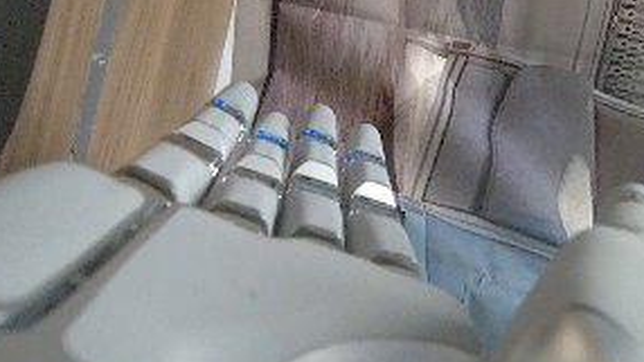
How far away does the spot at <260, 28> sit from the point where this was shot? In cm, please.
about 52.7 cm
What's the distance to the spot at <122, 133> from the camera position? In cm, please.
about 32.5 cm
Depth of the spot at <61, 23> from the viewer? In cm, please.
about 22.9 cm
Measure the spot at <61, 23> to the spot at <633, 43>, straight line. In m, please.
about 0.475 m
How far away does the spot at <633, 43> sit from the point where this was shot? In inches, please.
about 17.5 in
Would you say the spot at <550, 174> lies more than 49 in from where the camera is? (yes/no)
no
